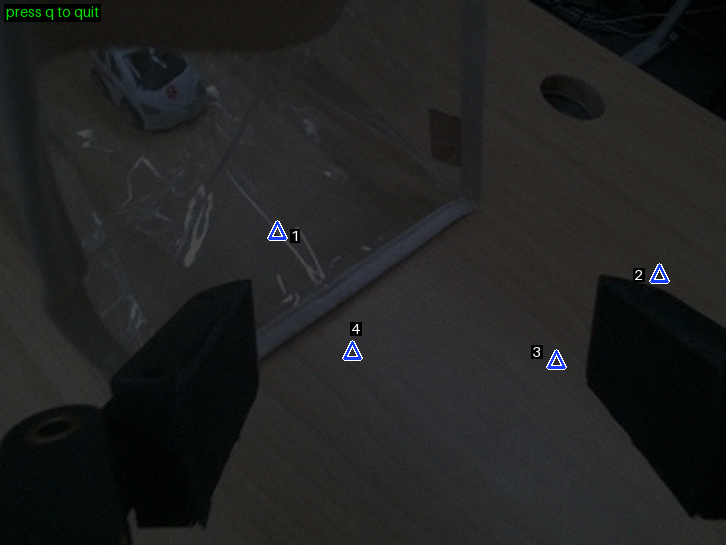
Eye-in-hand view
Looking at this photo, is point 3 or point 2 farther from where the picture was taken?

Point 2.

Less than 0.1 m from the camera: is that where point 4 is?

No.

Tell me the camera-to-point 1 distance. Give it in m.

0.249 m.

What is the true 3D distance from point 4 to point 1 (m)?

0.073 m.

